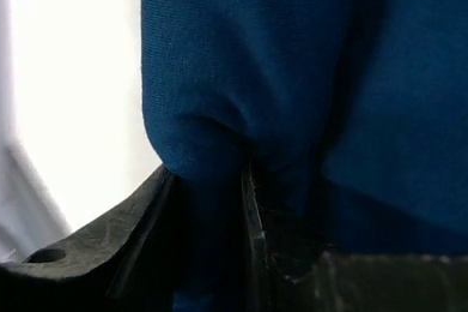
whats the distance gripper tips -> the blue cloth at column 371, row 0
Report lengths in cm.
7.0
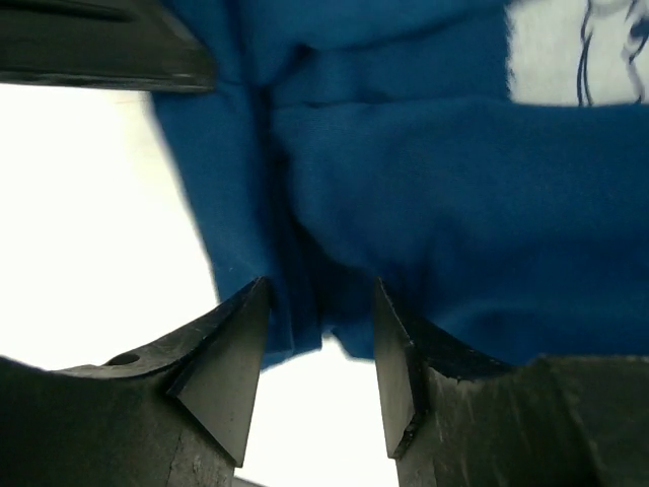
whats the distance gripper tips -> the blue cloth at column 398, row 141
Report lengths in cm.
6.2
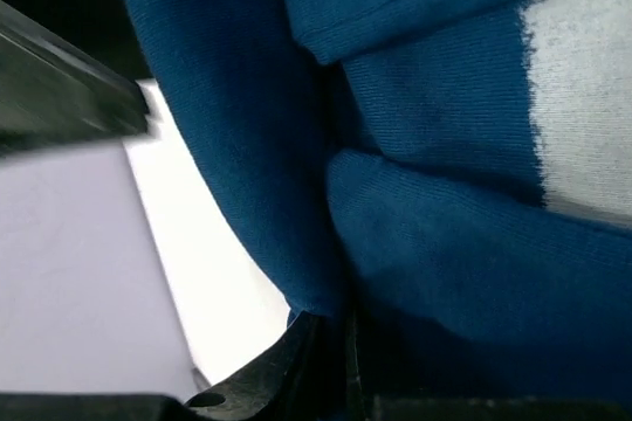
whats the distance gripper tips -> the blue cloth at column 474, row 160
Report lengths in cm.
7.7
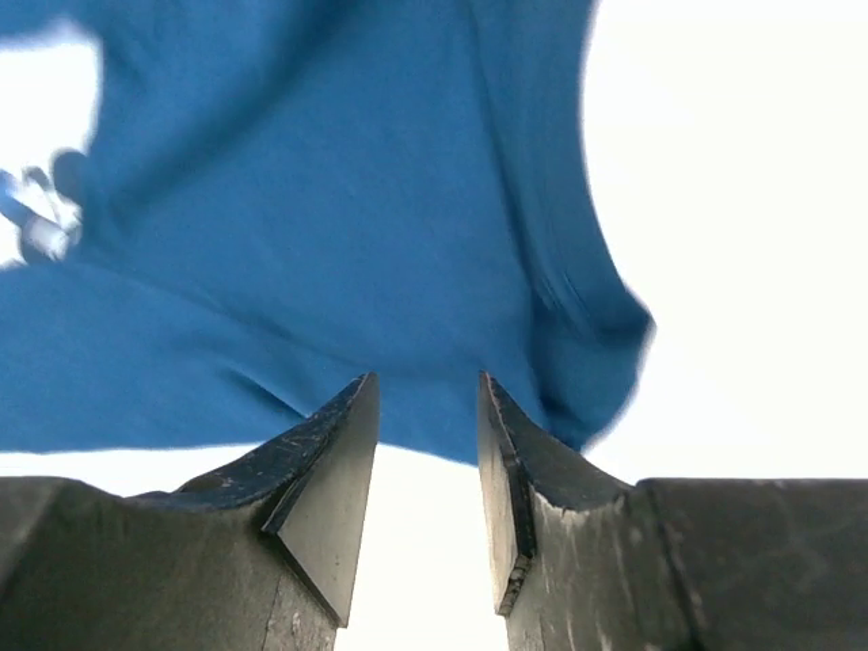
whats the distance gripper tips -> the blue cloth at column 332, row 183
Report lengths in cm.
10.4
